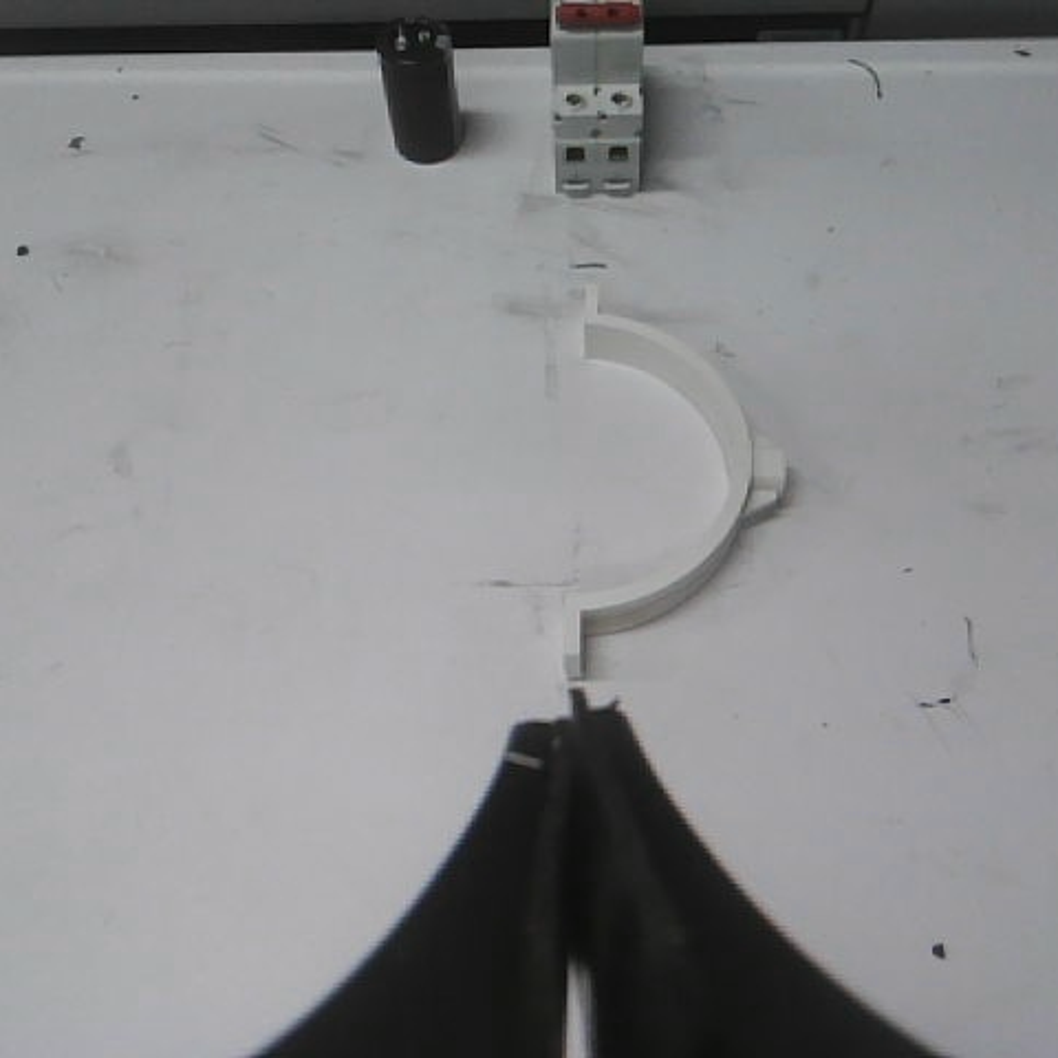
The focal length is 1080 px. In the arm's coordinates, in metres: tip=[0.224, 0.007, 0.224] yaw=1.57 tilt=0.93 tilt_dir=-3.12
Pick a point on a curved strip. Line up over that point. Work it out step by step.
Curved strip: pixel (613, 340)
Going straight down, the gripper lands at: (617, 1050)
Offset right in the picture ≈ 0.010 m
Offset up in the picture ≈ 0.236 m
Picture right, in the arm's axes = (cos(yaw), sin(yaw)) = (cos(1.57), sin(1.57)) = (0.001, 1.000)
Picture up, in the arm's axes = (-sin(yaw), cos(yaw)) = (-1.000, 0.001)
Move = offset right × picture right + offset up × picture up = 0.010 × (0.001, 1.000) + 0.236 × (-1.000, 0.001) = (-0.236, 0.010) m
New position = tip + move = (0.224, 0.007) + (-0.236, 0.010) = (-0.012, 0.017) m
Length of the move = √((-0.236)² + 0.010²) = 0.236 m
Lined up before the move (within 0.02 m)? 0.236 ≥ 0.02, so no
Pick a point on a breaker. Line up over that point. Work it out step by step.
Breaker: pixel (598, 38)
Going straight down, the gripper lands at: (617, 1050)
Offset right in the picture ≈ 0.010 m
Offset up in the picture ≈ 0.334 m
Picture right, in the arm's axes = (cos(yaw), sin(yaw)) = (cos(1.57), sin(1.57)) = (0.001, 1.000)
Picture up, in the arm's axes = (-sin(yaw), cos(yaw)) = (-1.000, 0.001)
Move = offset right × picture right + offset up × picture up = 0.010 × (0.001, 1.000) + 0.334 × (-1.000, 0.001) = (-0.334, 0.010) m
New position = tip + move = (0.224, 0.007) + (-0.334, 0.010) = (-0.110, 0.017) m
Length of the move = √((-0.334)² + 0.010²) = 0.334 m
Lined up before the move (within 0.02 m)? 0.334 ≥ 0.02, so no
